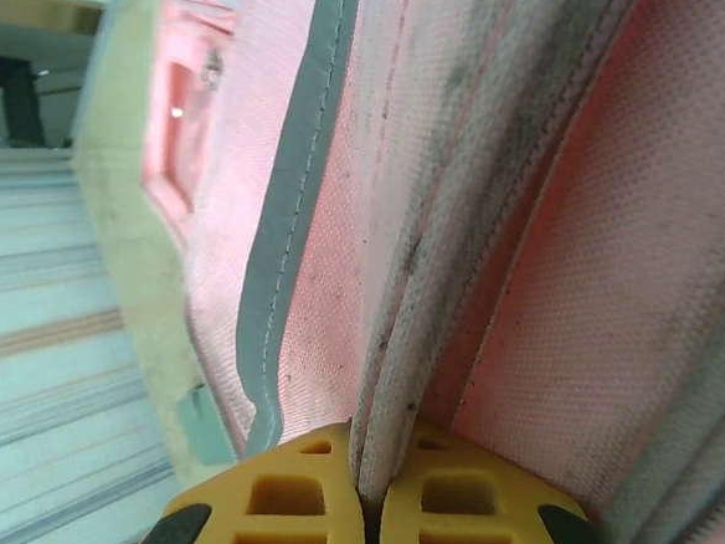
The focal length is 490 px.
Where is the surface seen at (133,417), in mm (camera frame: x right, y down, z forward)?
(-312, 199, 668)

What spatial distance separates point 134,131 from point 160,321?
0.694 feet

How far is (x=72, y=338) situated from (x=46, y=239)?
0.481 ft

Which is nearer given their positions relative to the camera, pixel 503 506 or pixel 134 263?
pixel 503 506

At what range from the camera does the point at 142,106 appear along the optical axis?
0.496m

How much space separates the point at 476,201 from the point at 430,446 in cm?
4.1

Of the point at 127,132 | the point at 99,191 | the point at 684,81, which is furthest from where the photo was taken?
the point at 99,191

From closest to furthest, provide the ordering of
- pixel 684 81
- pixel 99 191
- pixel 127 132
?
1. pixel 684 81
2. pixel 127 132
3. pixel 99 191

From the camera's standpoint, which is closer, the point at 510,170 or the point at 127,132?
the point at 510,170

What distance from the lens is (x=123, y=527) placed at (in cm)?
61.7

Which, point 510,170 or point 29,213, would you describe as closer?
point 510,170

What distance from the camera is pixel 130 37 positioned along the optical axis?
0.489m

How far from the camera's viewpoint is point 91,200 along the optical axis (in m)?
0.669

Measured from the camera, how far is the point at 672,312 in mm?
63

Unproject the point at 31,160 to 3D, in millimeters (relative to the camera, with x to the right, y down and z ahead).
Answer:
(-472, -159, 701)

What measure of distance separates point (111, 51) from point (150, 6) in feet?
0.377

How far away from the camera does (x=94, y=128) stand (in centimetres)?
60.7

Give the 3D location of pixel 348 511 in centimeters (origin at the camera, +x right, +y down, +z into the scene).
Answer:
(-0.2, 3.0, 6.1)

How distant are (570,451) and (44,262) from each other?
0.761 meters

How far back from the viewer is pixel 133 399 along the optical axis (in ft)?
2.218

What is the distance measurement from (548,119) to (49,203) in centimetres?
80.0

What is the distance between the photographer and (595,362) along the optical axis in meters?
0.069

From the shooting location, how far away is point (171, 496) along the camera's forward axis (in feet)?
2.169
